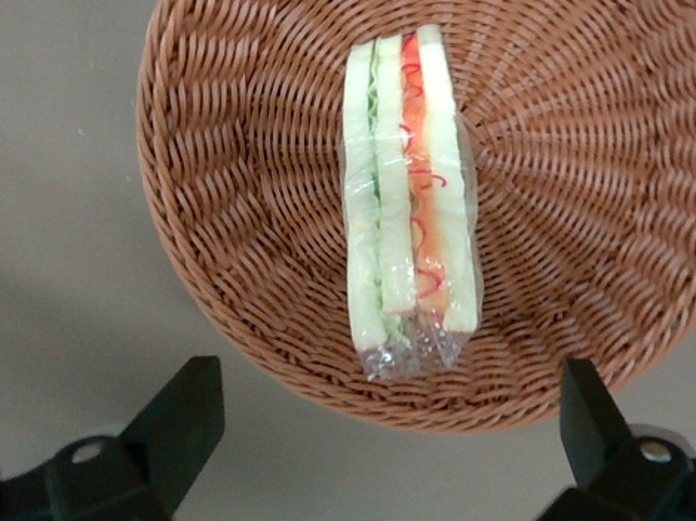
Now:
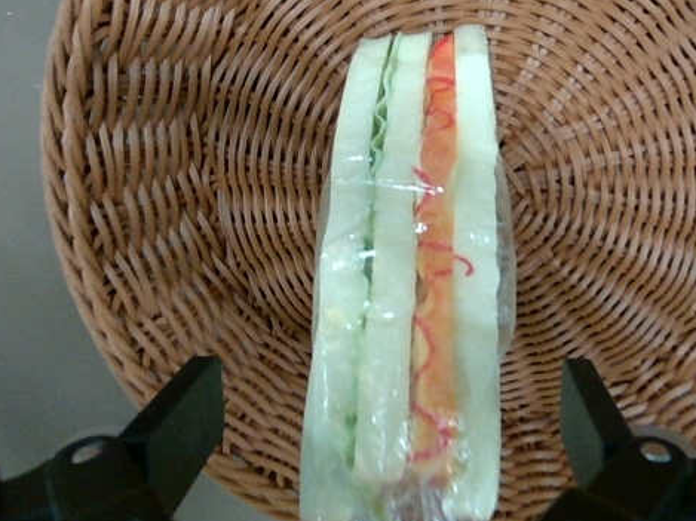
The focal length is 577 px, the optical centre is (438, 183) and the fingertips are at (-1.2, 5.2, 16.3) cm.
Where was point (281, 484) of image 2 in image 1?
[336, 383]
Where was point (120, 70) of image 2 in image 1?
[186, 91]
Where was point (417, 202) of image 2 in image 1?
[404, 145]
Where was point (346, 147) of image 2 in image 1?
[351, 118]
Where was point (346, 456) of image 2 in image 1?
[377, 301]
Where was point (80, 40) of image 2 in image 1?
[160, 71]
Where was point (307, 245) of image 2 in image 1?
[332, 205]
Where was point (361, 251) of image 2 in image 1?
[370, 180]
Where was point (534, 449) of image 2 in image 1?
[524, 339]
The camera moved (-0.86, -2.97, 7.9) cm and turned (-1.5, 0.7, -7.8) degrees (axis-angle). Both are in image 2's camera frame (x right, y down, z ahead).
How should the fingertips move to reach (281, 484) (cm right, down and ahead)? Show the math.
Same point in image 1: (336, 383)
Lens distortion: small
With the camera's turn undone = (336, 383) rotated by (1.5, -0.7, 7.8) degrees = (305, 351)
Parallax in y = 351 - 484 = -133 px
Pixels from centre = 351 - 183 = 168 px
Depth = (focal length · move down - pixels from centre · move ahead) / parallax = (577 · (-2.97) - 168 · 7.9) / (-133) = (-1713.69 - 1327.2) / (-133) = -3040.89 / (-133) = 22.9 cm
Right of the camera ≈ -6.3 cm
Down from the camera ≈ 12.1 cm
Offset = (right, down, depth) - fingertips = (-6.3, 12.1, 22.9) - (-1.2, 5.2, 16.3) = (-5.1, 6.9, 6.6) cm
Would the fingertips close on that exact spot? no
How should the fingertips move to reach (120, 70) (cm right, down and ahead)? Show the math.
Same point in image 1: (186, 91)
Lens distortion: small
With the camera's turn undone = (186, 91) rotated by (1.5, -0.7, 7.8) degrees = (192, 41)
Parallax in x = 192 - 120 = 72 px
Pixels from centre = 192 - 438 = -246 px
Depth = (focal length · move right - pixels from centre · move ahead) / parallax = (577 · (-0.86) - (-246) · 7.9) / 72 = (-496.22 - (-1943.4)) / 72 = 1447.18 / 72 = 20.1 cm
Right of the camera = (x - centre x) · depth / focal length = (120 - 438) · 20.1 / 577 = -11.1 cm
Down from the camera = (y - centre y) · depth / focal length = (70 - 183) · 20.1 / 577 = -3.9 cm
Offset = (right, down, depth) - fingertips = (-11.1, -3.9, 20.1) - (-1.2, 5.2, 16.3) = (-9.9, -9.1, 3.8) cm
Would the fingertips close on that exact spot? no
